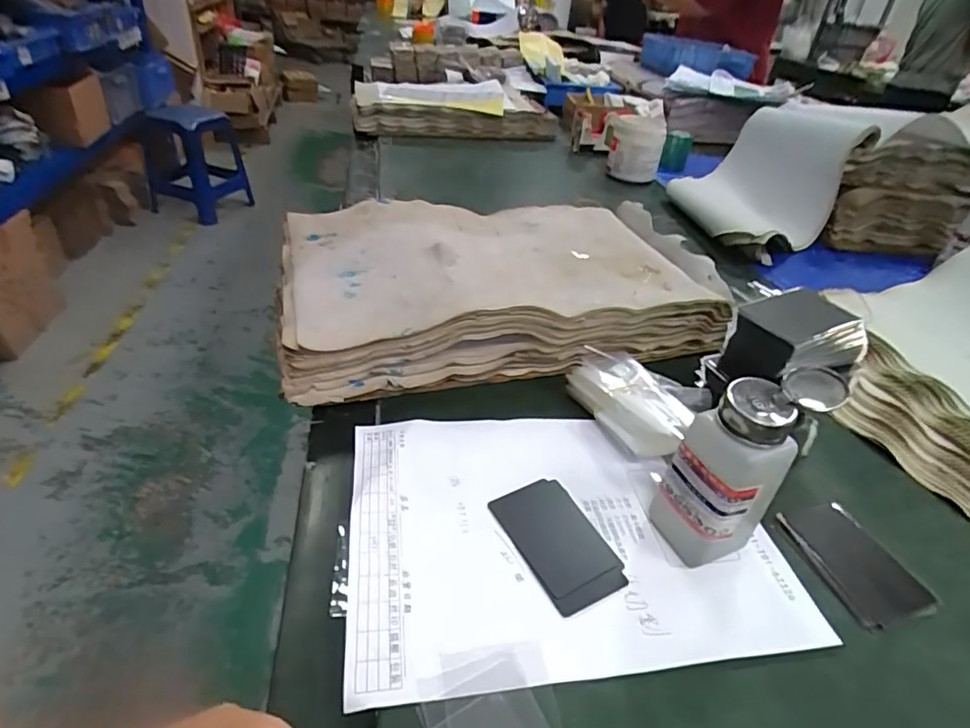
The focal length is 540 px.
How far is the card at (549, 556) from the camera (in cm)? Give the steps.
Opposite edges: (522, 487), (599, 600)
True span ≈ 9.5 cm
Apparent span = √((599 − 522)² + (600 − 487)²) = 137 px
Depth = focal length × true span / apparent span = 540 × 9.5 / 137 = 37.4 cm
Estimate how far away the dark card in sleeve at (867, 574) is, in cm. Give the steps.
Opposite edges: (797, 509), (907, 619)
True span ≈ 11.1 cm
Apparent span = √((907 − 797)² + (619 − 509)²) = 156 px
Depth = focal length × true span / apparent span = 540 × 11.1 / 156 = 38.4 cm
